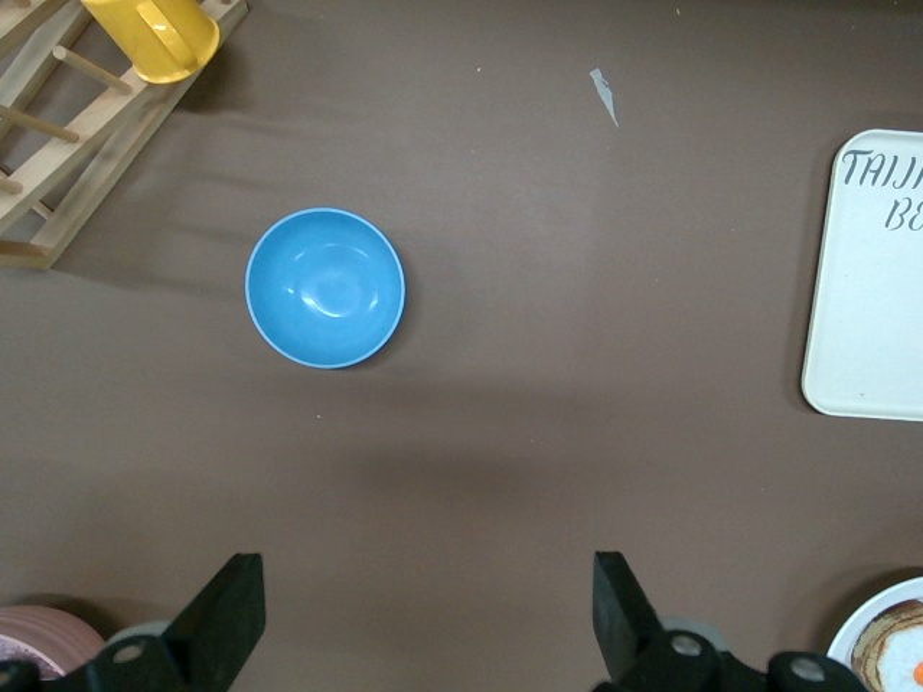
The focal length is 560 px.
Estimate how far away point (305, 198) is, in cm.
51.4
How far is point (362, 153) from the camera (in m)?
0.510
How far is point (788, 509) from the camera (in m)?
0.556
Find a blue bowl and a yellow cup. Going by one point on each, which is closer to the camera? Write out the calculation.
Blue bowl: at (325, 274), depth ≈ 50.7 cm
Yellow cup: at (168, 36), depth ≈ 39.9 cm
Comparison: 39.9 < 50.7
Answer: yellow cup
